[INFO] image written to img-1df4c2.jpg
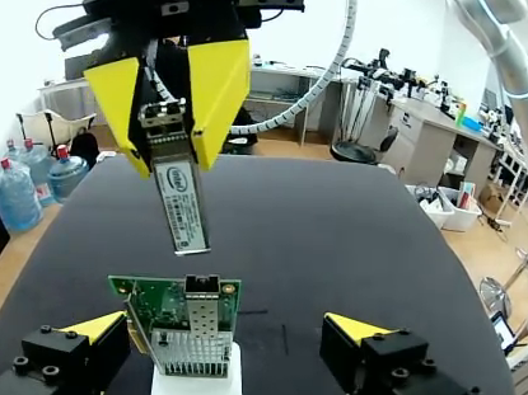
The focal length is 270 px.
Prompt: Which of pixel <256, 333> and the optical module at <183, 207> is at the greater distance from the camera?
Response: pixel <256, 333>

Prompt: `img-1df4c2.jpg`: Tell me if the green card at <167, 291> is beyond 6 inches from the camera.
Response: no

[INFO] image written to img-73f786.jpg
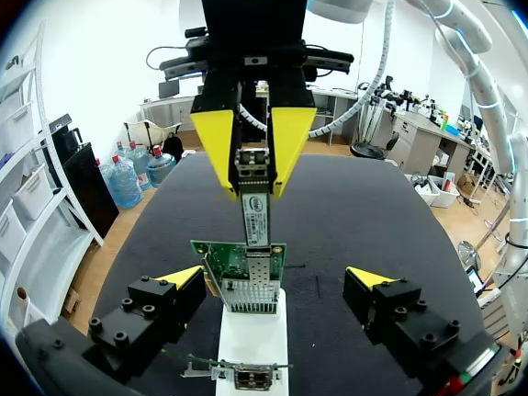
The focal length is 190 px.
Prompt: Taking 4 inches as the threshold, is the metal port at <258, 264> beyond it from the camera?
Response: yes

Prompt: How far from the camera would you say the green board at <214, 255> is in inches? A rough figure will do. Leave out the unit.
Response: 5

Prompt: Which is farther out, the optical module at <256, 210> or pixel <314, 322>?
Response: pixel <314, 322>

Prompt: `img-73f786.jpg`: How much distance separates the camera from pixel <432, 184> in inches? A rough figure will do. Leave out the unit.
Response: 55

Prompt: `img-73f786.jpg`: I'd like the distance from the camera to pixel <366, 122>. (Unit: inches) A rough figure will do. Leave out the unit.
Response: 81

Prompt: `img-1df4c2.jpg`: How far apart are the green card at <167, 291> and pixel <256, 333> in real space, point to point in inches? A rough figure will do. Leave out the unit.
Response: 6

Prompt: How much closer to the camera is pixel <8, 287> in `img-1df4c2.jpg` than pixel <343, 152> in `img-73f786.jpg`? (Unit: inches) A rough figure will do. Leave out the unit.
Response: 60

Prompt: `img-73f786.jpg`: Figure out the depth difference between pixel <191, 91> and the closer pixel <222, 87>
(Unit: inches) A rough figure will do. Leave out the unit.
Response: 84

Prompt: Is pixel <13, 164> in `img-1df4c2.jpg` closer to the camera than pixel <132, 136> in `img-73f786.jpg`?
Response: yes

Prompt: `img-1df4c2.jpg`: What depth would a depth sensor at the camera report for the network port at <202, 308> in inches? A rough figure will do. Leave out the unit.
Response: 5

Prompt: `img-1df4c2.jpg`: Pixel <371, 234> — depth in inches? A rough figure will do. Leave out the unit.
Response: 16

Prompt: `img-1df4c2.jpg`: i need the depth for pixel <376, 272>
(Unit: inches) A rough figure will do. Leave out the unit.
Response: 13

